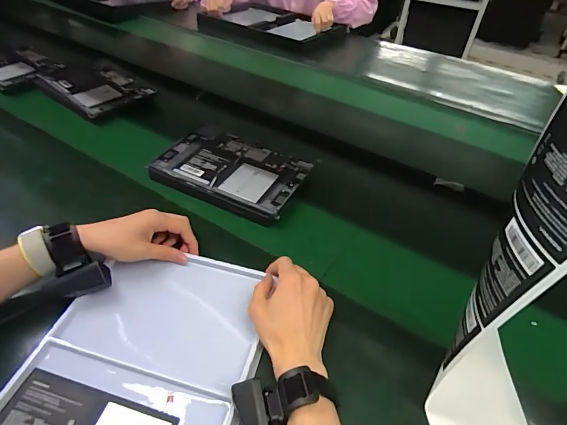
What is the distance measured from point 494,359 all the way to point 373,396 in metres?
0.133

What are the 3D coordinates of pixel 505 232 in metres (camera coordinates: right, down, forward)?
(0.166, 0.015, 0.280)

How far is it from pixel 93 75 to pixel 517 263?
98.4 centimetres

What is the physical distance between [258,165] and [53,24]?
125.8 cm

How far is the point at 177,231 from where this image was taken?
1.684ft

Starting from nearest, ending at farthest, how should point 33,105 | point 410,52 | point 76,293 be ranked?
1. point 76,293
2. point 33,105
3. point 410,52

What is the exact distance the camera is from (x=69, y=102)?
2.763 ft

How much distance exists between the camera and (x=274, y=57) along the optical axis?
115.5 centimetres

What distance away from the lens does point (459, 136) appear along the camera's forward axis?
2.885 ft

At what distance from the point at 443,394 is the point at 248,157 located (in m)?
0.477

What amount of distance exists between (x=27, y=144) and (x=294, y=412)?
722 millimetres

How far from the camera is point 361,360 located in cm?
44.3

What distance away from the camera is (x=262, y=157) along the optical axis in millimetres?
691

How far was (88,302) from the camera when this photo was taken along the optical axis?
47.1cm

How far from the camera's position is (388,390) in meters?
0.415

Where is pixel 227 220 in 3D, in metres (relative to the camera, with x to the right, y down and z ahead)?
(-0.090, 0.013, 0.608)

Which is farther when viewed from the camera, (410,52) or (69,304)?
(410,52)

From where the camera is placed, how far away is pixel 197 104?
35.32 inches

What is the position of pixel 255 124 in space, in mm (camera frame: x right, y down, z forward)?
(-64, -201, 858)

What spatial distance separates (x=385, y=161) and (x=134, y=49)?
1000mm

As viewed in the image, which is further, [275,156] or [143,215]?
[275,156]

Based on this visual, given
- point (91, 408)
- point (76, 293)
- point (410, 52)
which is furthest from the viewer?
point (410, 52)

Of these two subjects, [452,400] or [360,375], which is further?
[360,375]
